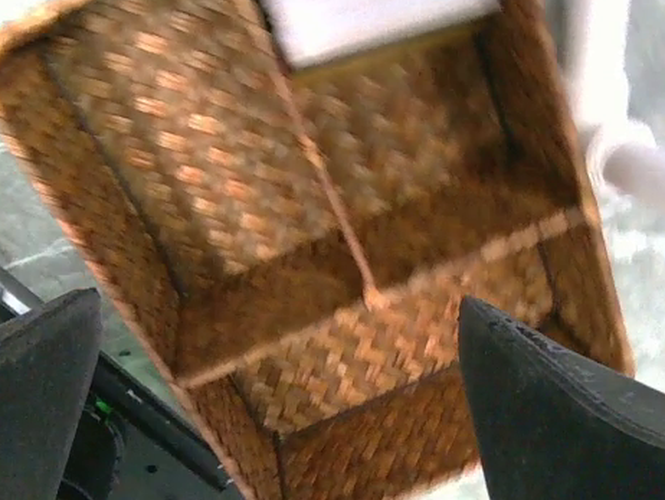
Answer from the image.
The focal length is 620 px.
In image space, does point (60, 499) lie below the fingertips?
Yes.
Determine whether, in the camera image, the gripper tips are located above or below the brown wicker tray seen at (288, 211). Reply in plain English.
In the camera image, the gripper tips are below the brown wicker tray seen at (288, 211).
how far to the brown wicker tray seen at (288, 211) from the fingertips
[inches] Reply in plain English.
I'd put it at 6.7 inches.
